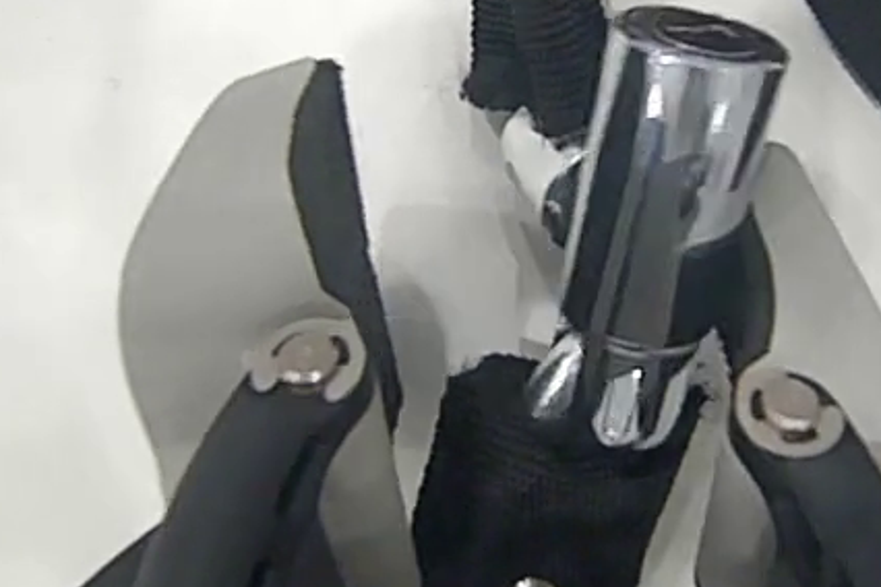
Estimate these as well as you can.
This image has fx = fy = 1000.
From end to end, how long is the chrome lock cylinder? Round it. Somewhere around 5 cm.
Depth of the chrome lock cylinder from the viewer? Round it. Depth: 10 cm.
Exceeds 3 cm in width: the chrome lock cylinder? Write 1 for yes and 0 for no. 0
